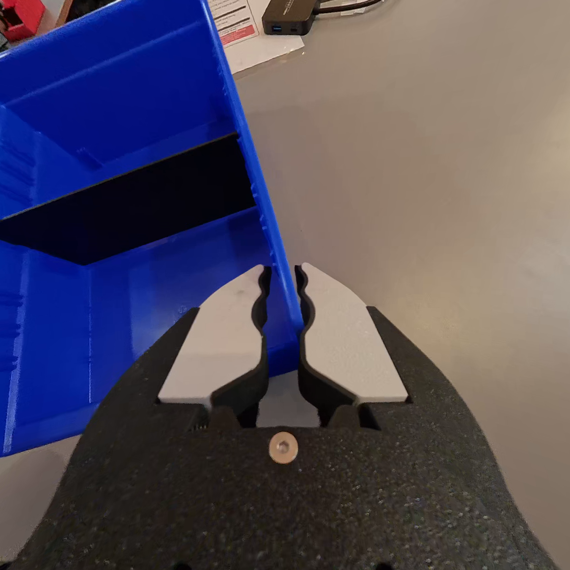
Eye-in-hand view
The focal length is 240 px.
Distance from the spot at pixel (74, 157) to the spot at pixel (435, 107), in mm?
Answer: 378 millimetres.
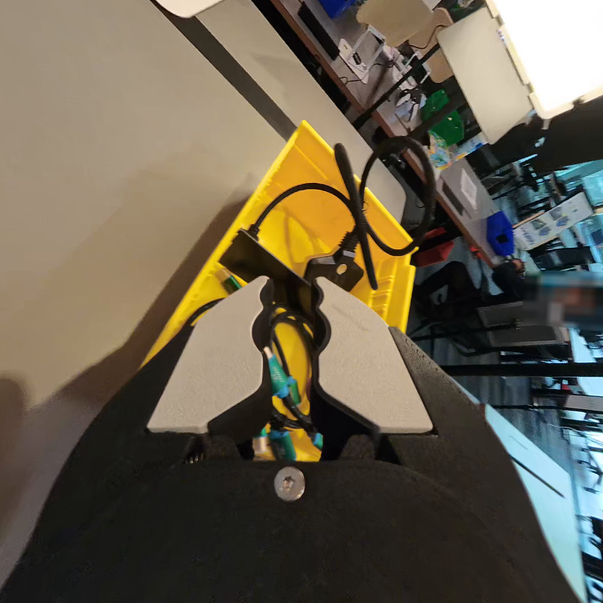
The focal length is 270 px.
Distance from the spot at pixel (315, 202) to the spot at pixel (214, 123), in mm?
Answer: 161 millimetres.
